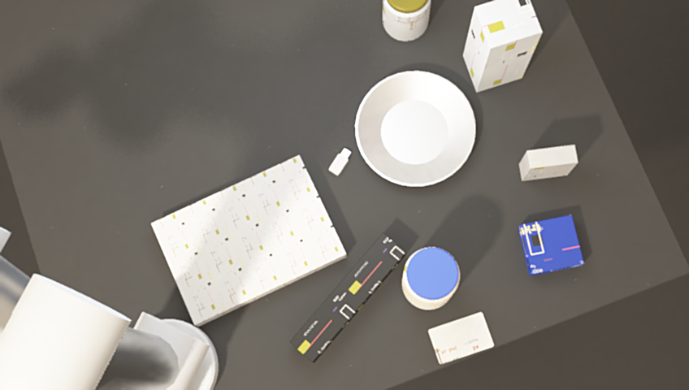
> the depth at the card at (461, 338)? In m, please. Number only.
1.37
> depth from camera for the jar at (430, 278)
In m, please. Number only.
1.26
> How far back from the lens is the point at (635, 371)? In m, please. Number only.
2.10
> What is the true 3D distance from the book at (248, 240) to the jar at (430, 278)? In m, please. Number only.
0.30
